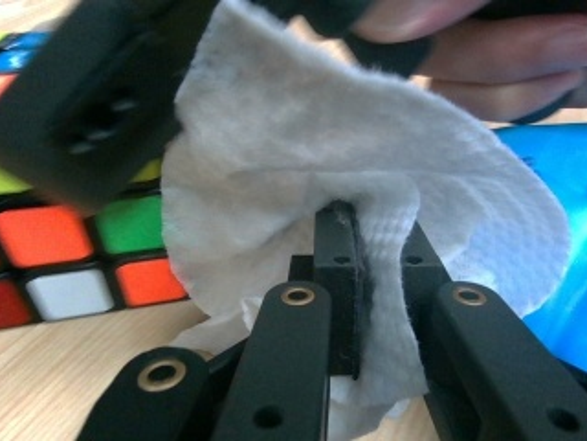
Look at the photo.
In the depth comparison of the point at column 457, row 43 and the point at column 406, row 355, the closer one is the point at column 406, row 355.
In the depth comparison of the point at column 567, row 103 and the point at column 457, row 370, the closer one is the point at column 457, row 370.
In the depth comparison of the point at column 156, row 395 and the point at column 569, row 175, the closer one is the point at column 156, row 395.
